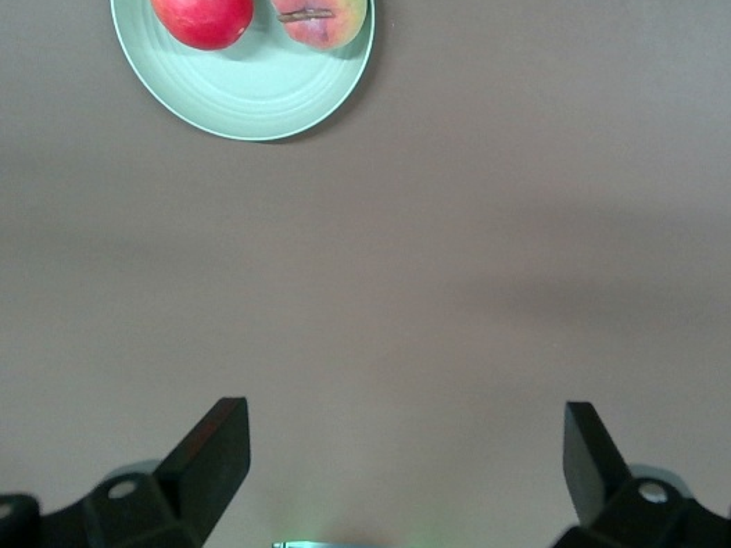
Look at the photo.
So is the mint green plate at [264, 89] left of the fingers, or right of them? Left.
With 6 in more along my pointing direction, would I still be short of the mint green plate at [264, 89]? Yes.
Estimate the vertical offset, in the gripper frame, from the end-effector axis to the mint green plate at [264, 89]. Up by 5.5 in.
